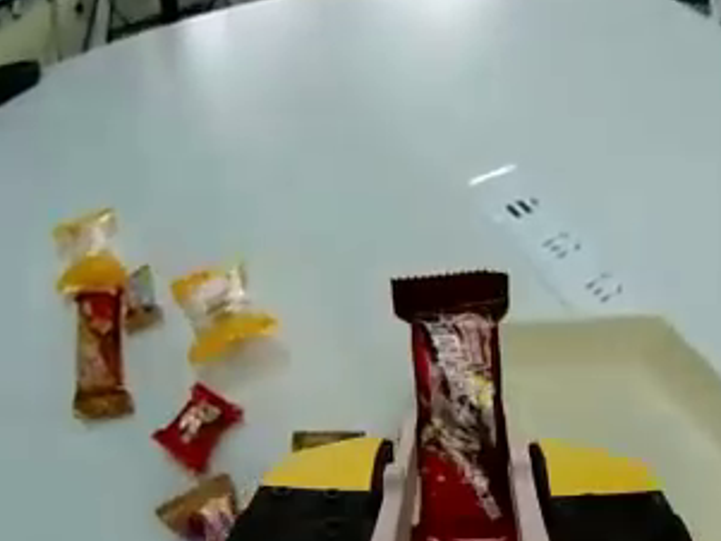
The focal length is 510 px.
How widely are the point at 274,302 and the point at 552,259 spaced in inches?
6.90

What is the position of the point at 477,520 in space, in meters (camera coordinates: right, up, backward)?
(0.026, -0.064, -0.114)

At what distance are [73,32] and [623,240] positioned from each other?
3.253 metres

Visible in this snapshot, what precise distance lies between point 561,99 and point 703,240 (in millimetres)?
199

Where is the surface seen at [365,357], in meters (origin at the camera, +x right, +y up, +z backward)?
(0.002, -0.047, -0.273)

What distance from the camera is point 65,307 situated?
0.986 ft

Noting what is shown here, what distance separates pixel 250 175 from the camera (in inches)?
14.72

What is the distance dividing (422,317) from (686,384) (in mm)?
171

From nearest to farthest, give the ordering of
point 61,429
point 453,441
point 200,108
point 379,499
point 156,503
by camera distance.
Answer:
point 379,499 → point 453,441 → point 156,503 → point 61,429 → point 200,108

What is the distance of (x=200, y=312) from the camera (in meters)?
0.271

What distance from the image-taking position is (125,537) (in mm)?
210

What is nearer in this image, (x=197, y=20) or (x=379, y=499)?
(x=379, y=499)

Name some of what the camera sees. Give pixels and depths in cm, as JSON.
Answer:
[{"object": "red snack bar", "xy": [458, 417], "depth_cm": 13.4}]

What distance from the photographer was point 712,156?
0.371 metres

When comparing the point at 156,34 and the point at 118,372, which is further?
the point at 156,34

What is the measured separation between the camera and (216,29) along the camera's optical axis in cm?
55.2

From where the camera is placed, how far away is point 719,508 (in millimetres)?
186

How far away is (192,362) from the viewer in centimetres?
25.7
